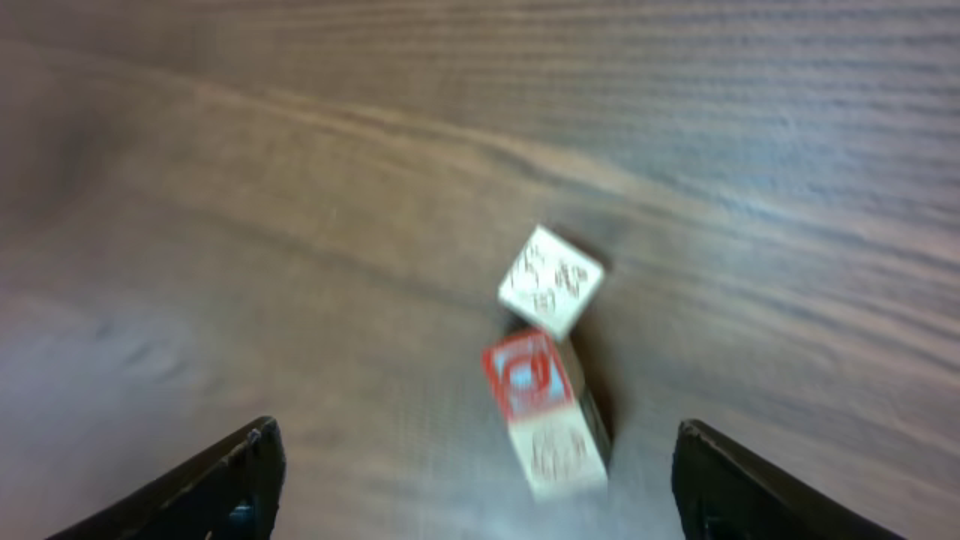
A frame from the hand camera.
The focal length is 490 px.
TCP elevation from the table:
12.0 centimeters
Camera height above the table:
20.8 centimeters
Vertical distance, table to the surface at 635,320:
0.0 centimeters
